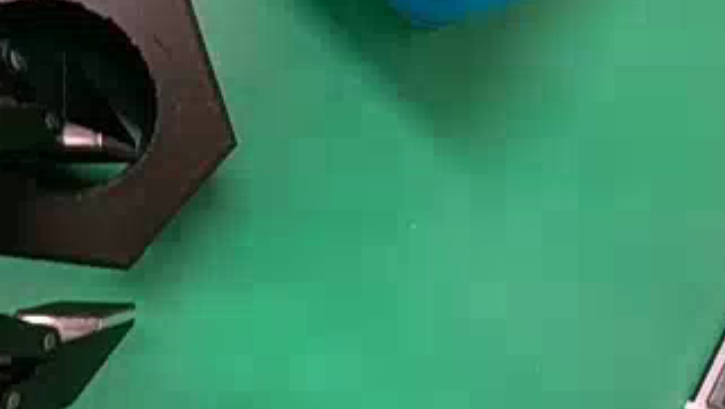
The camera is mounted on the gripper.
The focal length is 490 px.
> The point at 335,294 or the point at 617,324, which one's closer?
The point at 335,294.
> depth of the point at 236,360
~0.208 m.
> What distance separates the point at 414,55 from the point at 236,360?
~0.164 m.
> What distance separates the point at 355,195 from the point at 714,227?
~0.295 m.
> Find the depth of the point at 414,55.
~0.240 m.
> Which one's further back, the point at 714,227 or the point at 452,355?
The point at 714,227.
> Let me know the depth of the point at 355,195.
~0.230 m.
